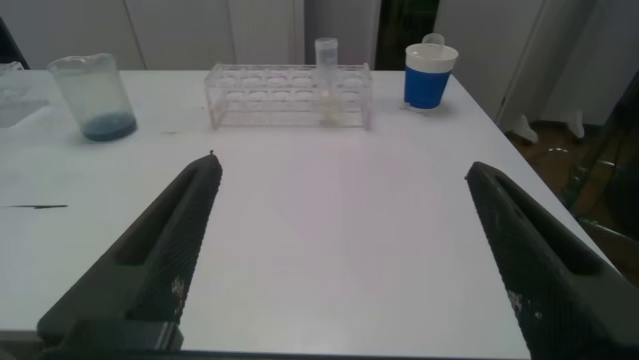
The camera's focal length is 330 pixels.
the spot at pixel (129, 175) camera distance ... 406 millimeters
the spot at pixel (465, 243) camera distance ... 318 millimeters
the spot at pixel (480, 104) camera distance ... 1606 millimeters
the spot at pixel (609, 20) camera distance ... 1487 millimeters
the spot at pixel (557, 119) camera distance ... 1802 millimeters
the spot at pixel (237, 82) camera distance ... 490 millimeters
